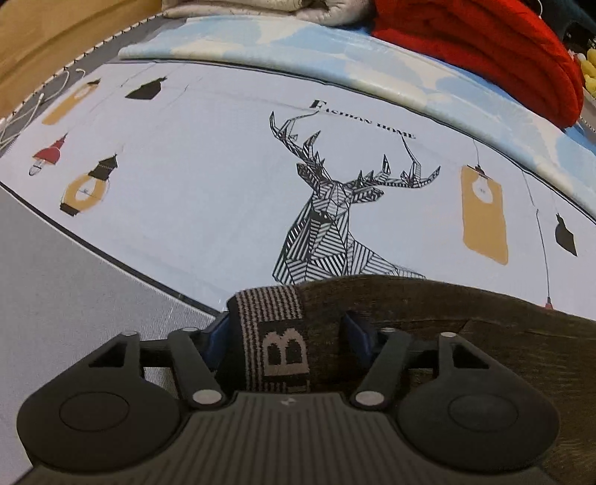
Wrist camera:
What's the depth to pixel x=282, y=96 (cm)? No need to be exact.

30

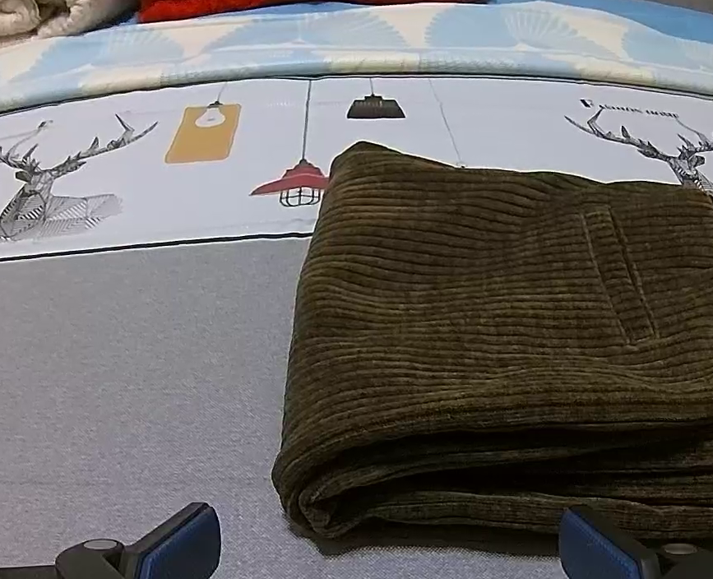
What's the depth to pixel x=326, y=19 (cm)? No need to be exact.

83

